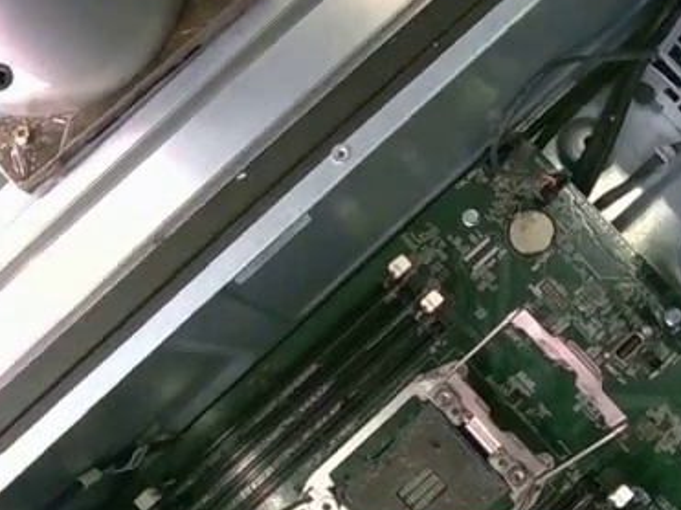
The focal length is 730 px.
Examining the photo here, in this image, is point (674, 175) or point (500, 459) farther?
point (674, 175)

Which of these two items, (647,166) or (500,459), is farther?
(647,166)

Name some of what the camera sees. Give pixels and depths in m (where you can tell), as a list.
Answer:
- round silver battery (527, 228): 0.320 m
- cpu cover (562, 375)

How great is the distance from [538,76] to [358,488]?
0.619 ft

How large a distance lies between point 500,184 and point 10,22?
0.22 meters

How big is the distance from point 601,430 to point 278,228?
19.5 centimetres

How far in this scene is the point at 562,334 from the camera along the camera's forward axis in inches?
12.43

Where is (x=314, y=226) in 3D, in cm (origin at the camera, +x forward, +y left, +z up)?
(24.3, 0.8, 0.9)

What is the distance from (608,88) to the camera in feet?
1.13

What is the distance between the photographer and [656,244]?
33.0 centimetres

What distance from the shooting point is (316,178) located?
18.6 cm

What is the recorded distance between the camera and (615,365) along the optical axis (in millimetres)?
309

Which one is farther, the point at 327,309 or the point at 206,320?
the point at 327,309

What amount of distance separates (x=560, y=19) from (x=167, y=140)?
209mm

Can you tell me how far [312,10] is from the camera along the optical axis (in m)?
0.38

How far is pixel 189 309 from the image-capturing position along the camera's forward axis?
186 mm

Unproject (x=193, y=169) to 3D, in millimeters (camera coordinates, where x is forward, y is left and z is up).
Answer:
(377, 72, 41)

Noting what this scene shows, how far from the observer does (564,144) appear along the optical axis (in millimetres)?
345
